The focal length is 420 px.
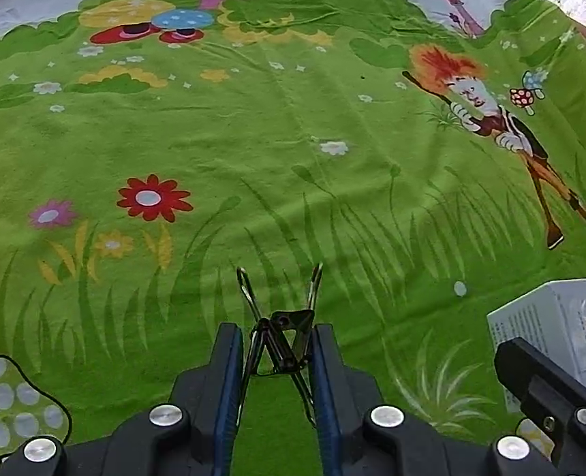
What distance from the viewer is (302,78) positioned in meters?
0.32

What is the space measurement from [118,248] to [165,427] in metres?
0.15

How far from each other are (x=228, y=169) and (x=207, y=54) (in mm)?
124

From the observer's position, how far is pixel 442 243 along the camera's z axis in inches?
10.32

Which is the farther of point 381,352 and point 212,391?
point 381,352

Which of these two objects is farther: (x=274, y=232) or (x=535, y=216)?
(x=535, y=216)

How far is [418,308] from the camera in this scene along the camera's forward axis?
0.23 metres

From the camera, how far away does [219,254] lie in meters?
0.22

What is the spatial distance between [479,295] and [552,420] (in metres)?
0.15

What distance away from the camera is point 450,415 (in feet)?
0.66

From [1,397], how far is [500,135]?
432 millimetres

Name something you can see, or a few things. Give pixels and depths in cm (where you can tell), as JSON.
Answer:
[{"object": "small black binder clip", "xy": [283, 340]}, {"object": "green cartoon-print cloth", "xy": [280, 136], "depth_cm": 27.6}]

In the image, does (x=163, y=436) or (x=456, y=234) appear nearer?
(x=163, y=436)

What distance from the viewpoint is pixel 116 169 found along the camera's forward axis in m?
0.23

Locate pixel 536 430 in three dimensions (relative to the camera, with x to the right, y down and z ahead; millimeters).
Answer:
(150, 118, 207)

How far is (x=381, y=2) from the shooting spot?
0.43 meters

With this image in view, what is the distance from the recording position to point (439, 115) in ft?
1.13

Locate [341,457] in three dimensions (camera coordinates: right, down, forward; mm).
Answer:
(10, 42, 72)
